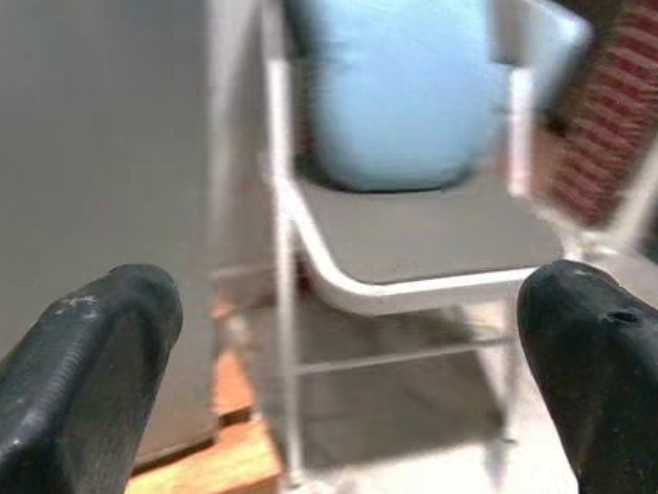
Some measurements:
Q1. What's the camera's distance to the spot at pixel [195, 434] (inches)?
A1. 27.9

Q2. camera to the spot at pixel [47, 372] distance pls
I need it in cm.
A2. 6.2

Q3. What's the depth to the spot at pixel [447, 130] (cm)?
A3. 87.7

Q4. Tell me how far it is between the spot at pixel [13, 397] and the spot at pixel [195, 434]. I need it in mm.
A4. 702

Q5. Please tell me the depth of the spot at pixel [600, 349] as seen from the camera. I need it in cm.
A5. 7.7

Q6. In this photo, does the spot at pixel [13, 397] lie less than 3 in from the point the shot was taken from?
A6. Yes

